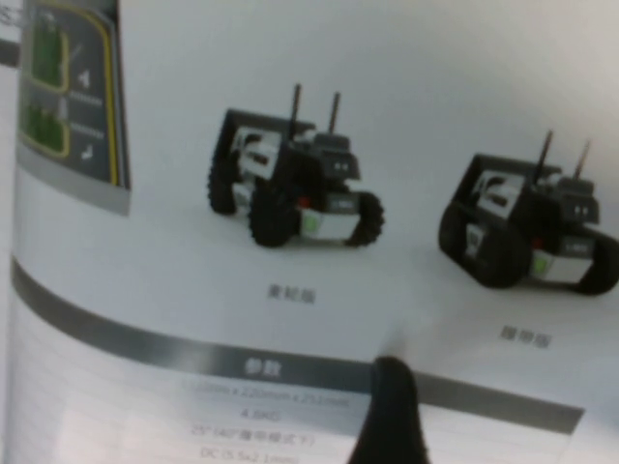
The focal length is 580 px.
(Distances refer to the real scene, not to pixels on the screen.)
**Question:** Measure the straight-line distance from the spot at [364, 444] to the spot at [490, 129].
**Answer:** Approximately 68 mm.

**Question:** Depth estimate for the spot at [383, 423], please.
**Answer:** Approximately 90 mm.

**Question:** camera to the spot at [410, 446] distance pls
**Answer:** Approximately 85 mm.

